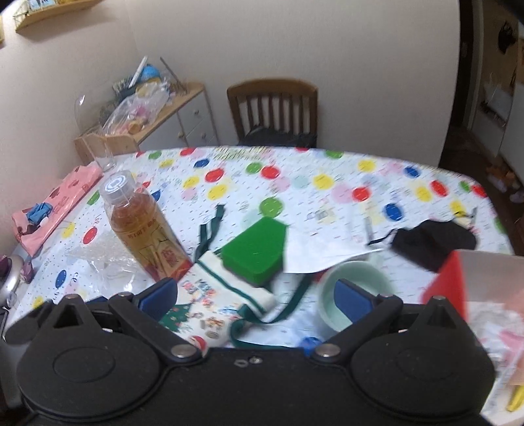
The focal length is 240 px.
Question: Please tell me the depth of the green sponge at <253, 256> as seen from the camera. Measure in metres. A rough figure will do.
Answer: 0.30 m

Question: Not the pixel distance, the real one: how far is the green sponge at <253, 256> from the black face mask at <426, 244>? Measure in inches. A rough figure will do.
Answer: 10 in

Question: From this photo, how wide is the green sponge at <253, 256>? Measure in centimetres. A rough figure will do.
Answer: 9 cm

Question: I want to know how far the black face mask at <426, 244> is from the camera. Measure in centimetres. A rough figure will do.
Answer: 30 cm

